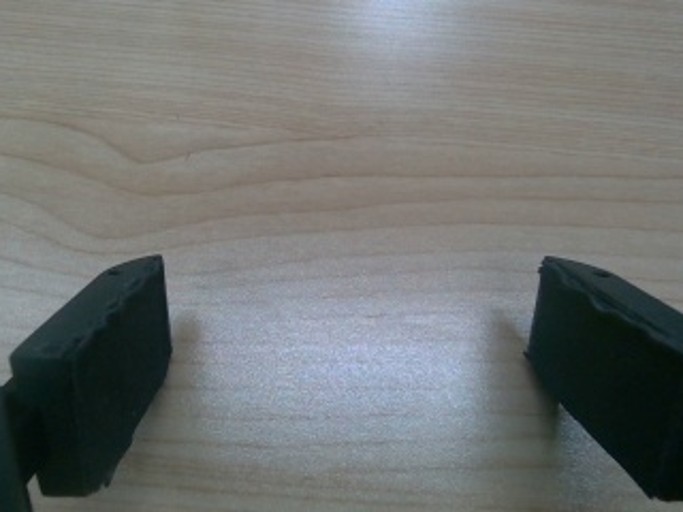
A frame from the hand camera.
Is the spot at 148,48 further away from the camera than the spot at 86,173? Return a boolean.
true
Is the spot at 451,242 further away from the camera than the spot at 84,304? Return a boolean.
true
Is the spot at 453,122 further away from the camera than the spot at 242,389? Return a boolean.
true
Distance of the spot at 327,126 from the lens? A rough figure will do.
~5 in
